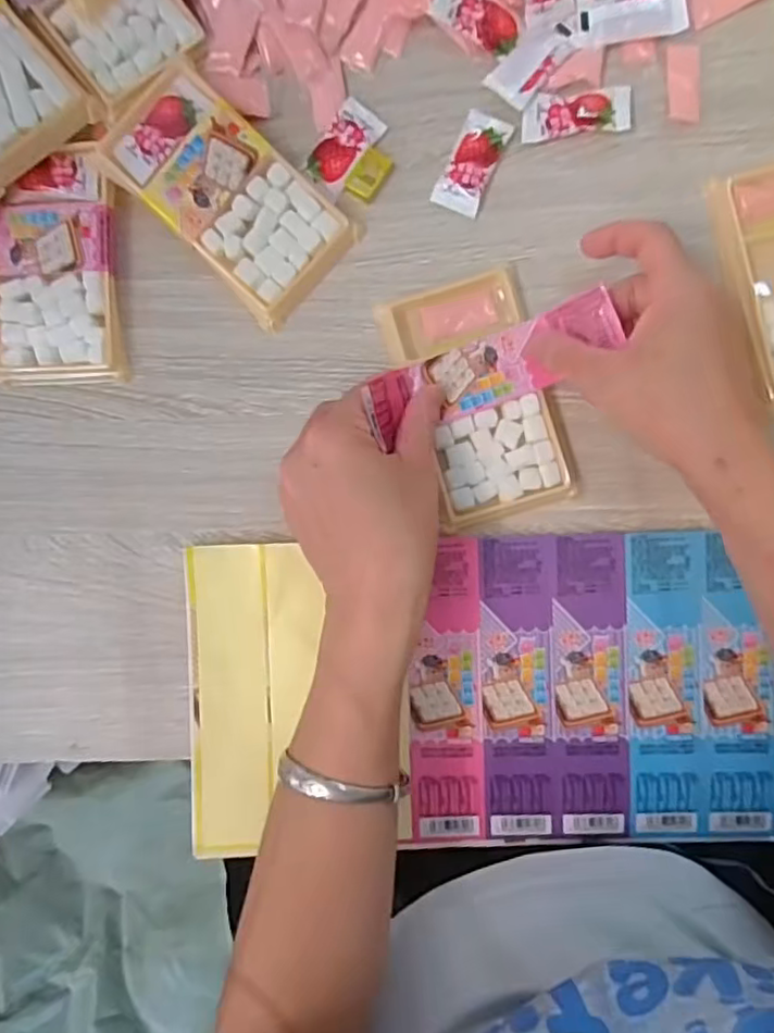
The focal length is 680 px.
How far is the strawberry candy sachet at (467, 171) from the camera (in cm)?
37.6
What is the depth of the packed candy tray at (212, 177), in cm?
37.1
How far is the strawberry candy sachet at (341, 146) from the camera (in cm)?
38.0
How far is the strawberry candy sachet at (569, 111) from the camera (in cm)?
37.3
